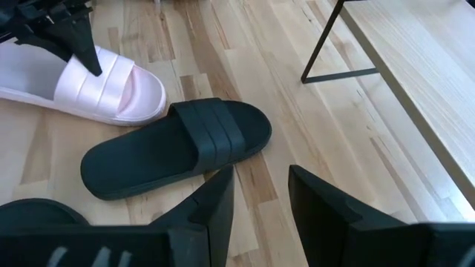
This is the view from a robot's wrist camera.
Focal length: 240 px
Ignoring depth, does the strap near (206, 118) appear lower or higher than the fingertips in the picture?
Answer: Higher
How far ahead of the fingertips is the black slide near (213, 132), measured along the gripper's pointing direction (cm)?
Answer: ~17.6 cm
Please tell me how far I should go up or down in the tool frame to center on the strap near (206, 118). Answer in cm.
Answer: 3.0 cm down
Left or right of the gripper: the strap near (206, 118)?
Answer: Left
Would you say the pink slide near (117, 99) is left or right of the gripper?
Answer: Left
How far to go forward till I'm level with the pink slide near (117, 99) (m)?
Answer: ~0.208 m
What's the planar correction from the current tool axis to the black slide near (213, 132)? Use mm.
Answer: 46 mm to the left, 43 mm down
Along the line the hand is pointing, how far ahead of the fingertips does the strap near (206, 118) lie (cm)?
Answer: ~18.9 cm
